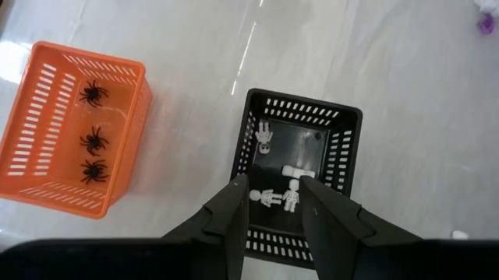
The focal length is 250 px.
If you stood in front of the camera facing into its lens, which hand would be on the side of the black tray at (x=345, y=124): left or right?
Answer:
left
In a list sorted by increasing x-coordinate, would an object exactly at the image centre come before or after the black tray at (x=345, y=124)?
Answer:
before
